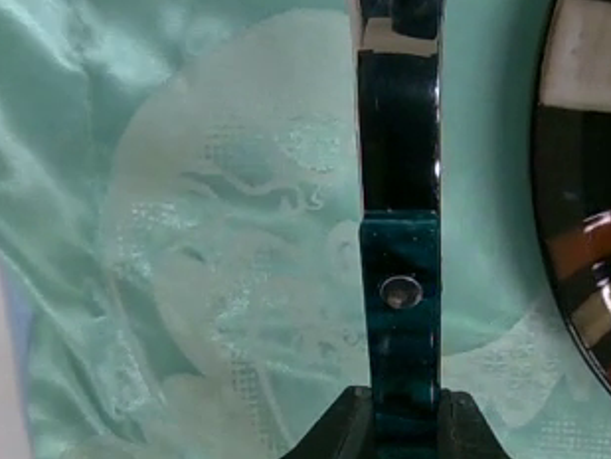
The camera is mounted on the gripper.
the spot at pixel [420, 260] vs the spot at pixel [24, 388] farther - the spot at pixel [24, 388]
which nearer the spot at pixel [408, 361] or the spot at pixel [206, 436] - the spot at pixel [408, 361]
larger camera distance the spot at pixel [301, 194] or the spot at pixel [392, 119] - the spot at pixel [301, 194]
depth at the spot at pixel [32, 91] - 21.4 centimetres
